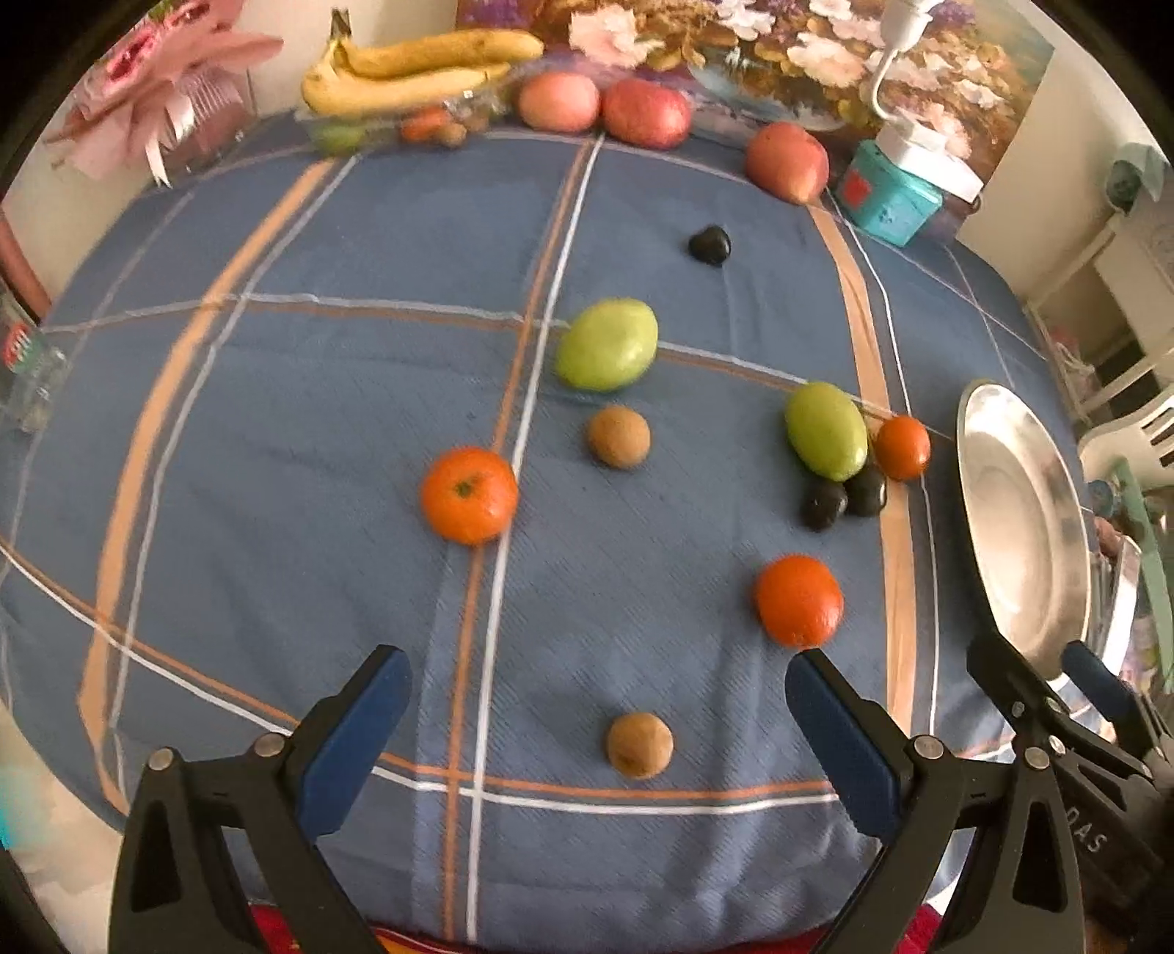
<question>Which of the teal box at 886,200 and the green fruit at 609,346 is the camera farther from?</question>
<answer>The teal box is farther.</answer>
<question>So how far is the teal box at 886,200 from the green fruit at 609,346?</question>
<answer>About 0.352 meters, straight-line.</answer>
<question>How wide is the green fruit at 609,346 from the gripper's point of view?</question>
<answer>Approximately 0.043 meters.</answer>
